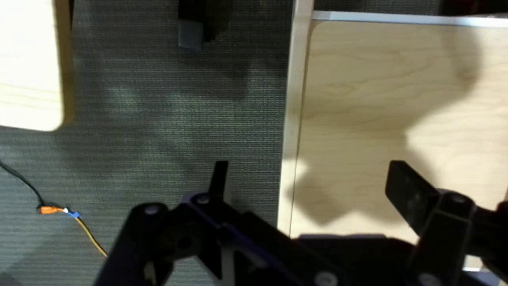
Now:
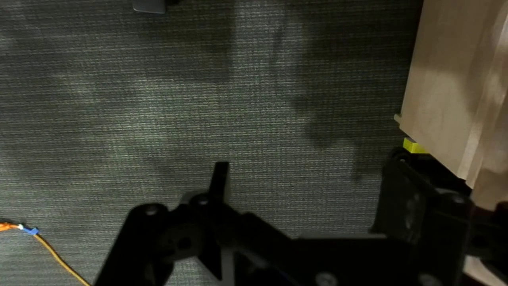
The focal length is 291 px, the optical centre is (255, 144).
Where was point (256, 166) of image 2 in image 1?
[262, 167]
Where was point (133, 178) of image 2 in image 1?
[161, 173]
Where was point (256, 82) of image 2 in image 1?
[264, 101]
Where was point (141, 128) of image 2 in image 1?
[172, 132]
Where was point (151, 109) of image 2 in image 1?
[181, 118]
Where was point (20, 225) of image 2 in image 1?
[65, 209]
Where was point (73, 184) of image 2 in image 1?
[113, 176]
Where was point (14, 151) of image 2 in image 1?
[69, 147]
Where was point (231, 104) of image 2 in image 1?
[244, 117]
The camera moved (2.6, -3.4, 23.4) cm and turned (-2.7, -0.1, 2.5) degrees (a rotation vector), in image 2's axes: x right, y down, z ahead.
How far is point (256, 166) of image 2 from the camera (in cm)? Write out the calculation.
In image 1: (262, 167)
Lens distortion: small
With the camera's turn undone = (262, 167) rotated by (2.7, 0.1, -2.5) degrees = (263, 153)
Shift in y = 153 - 166 = -13 px
Pixels from centre = 153 - 144 = 9 px
Depth = (focal length * move down - pixels from centre * move ahead) / shift = (291 * (-3.4) - 9 * 23.4) / (-13) = (-989.4 - 210.6) / (-13) = -1200 / (-13) = 92.3 cm
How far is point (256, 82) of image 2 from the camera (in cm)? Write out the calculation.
In image 1: (264, 101)
Lens distortion: small
With the camera's turn undone = (264, 101) rotated by (2.7, 0.1, -2.5) degrees = (262, 87)
Shift in x = 262 - 256 = 6 px, too small to triangulate
Estimated depth: about 81.1 cm
